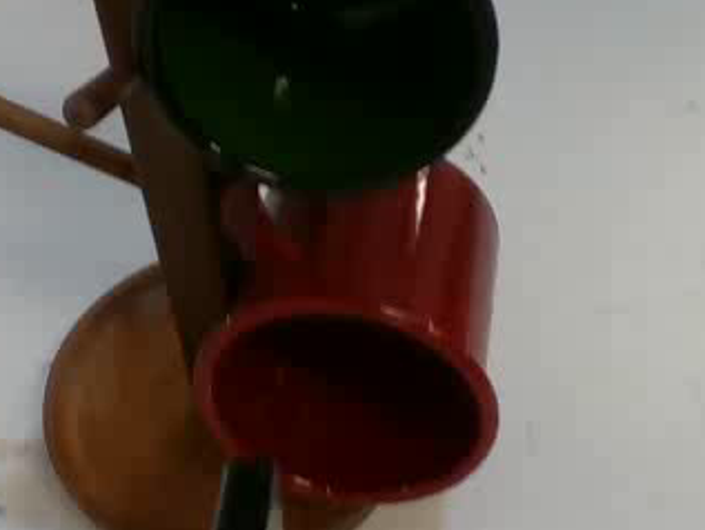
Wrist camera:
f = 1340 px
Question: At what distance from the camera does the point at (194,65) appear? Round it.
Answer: Approx. 36 cm.

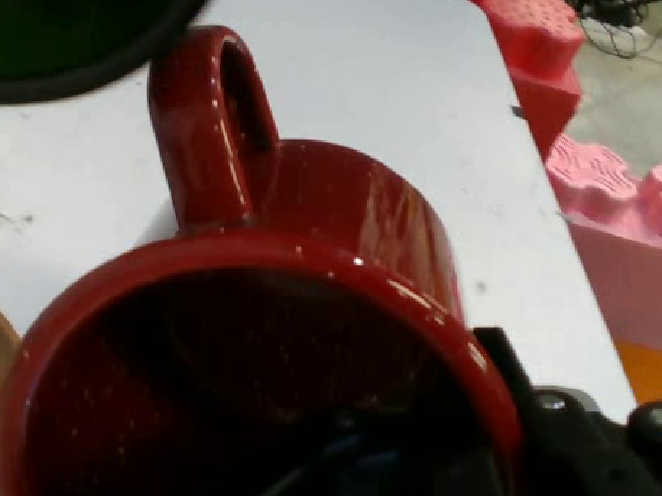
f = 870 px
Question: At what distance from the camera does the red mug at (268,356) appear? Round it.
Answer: Approx. 20 cm.

